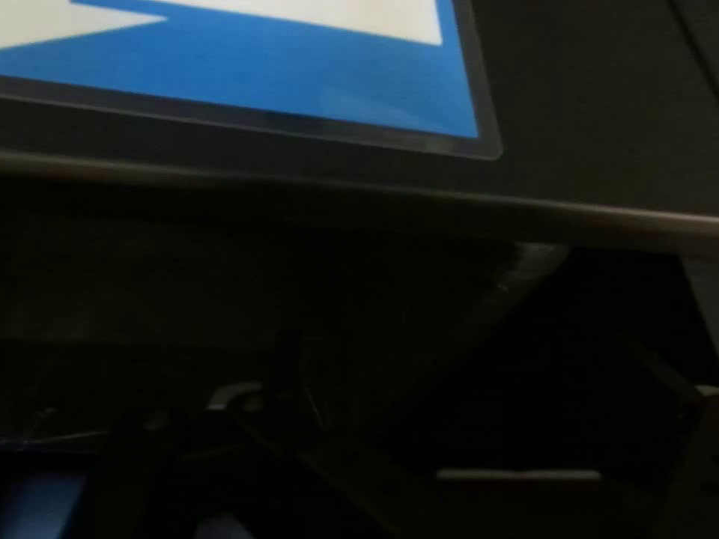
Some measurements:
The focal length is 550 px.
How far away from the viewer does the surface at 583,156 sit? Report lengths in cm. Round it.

around 17 cm

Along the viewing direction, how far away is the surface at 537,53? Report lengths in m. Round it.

around 0.19 m

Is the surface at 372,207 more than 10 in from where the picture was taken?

nope

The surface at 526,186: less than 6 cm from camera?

nope

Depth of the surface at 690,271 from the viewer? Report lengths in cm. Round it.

around 18 cm

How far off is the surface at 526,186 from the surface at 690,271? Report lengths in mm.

around 67 mm

